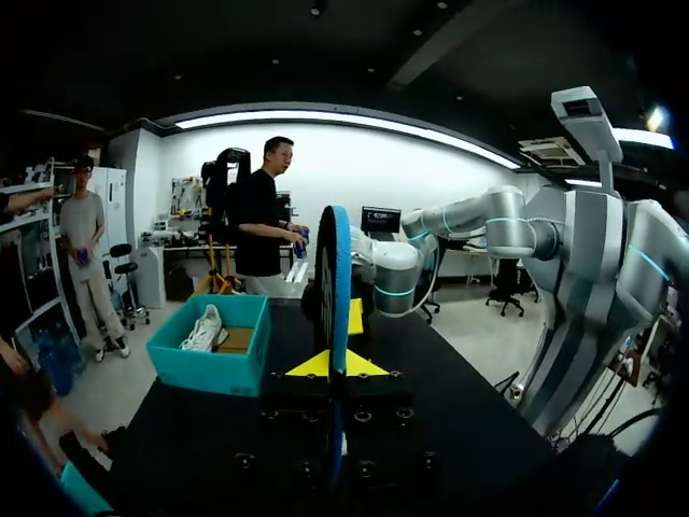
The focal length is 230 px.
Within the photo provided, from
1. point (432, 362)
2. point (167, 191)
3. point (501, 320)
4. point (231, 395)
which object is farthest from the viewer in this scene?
point (167, 191)

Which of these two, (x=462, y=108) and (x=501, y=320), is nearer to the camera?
(x=501, y=320)

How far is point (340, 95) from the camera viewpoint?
96.21 inches

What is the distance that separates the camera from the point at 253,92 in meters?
2.205

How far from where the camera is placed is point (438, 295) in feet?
10.721

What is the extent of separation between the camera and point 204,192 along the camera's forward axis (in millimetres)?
2765

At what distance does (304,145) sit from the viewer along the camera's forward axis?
9.445 ft

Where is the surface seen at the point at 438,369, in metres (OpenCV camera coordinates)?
(0.305, 0.332, 0.610)

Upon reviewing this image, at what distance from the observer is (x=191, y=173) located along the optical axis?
265.3cm

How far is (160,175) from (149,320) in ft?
7.363

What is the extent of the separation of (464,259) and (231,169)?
393.7cm

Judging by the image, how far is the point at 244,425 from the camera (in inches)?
14.96

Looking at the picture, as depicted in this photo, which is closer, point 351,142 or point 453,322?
point 453,322

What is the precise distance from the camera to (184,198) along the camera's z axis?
271.0cm

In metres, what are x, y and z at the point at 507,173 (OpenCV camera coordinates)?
(3.485, -1.880, 3.548)

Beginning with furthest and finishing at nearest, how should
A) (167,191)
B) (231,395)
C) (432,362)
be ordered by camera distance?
(167,191) > (432,362) > (231,395)

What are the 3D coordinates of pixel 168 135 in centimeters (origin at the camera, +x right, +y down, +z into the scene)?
(-274.1, -204.0, 238.3)

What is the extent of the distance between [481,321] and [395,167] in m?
2.502

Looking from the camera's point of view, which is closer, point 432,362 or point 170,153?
point 432,362

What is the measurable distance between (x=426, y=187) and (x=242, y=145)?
9.447ft

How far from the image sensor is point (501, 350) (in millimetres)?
1768

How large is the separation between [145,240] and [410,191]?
399.4cm

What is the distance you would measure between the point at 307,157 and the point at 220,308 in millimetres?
2717
